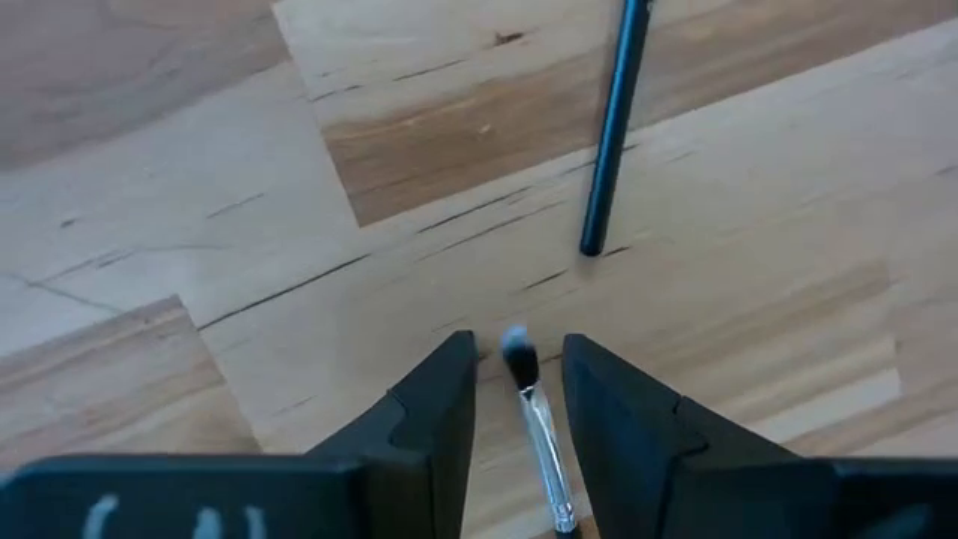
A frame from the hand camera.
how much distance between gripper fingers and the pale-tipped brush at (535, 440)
1.9 cm
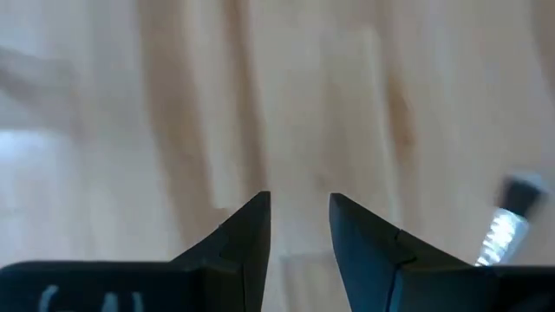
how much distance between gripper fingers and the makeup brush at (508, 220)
15.7 cm
